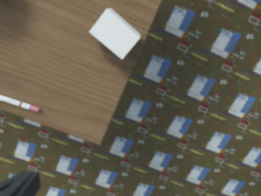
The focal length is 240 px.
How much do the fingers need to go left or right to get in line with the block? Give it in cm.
4.3 centimetres to the left.

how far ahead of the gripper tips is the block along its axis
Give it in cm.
Approximately 21.9 centimetres.

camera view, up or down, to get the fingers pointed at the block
Up.

